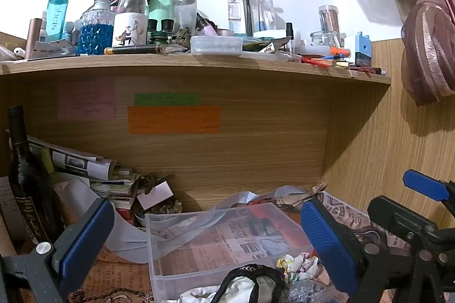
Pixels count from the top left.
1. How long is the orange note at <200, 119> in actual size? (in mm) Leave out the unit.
209
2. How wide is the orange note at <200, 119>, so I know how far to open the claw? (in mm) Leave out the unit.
60
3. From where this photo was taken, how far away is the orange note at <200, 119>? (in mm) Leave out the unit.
507
